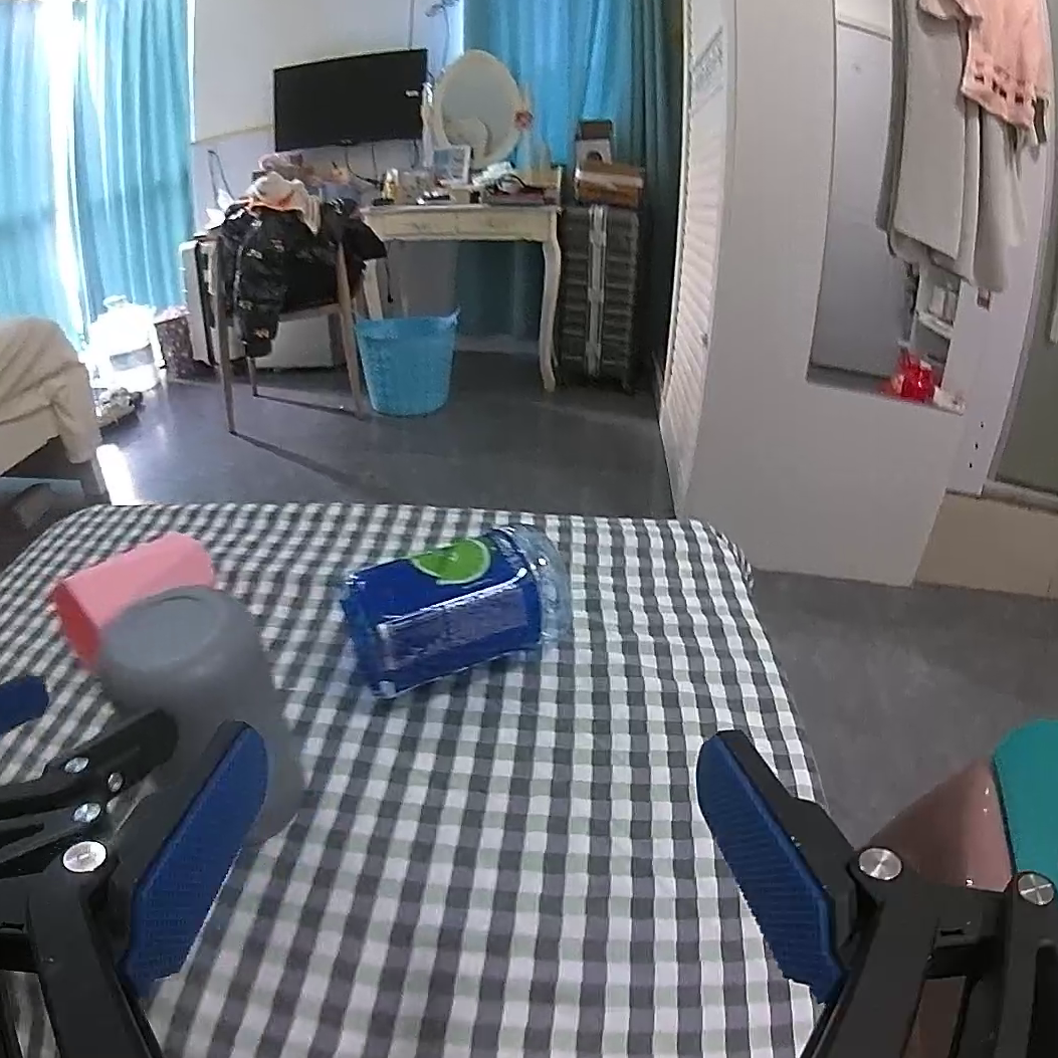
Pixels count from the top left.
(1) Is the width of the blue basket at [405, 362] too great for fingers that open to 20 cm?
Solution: Yep.
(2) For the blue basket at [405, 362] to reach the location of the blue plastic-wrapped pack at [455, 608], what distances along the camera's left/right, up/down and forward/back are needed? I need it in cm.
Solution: 24.6 cm to the right; 68.4 cm down; 166.2 cm back.
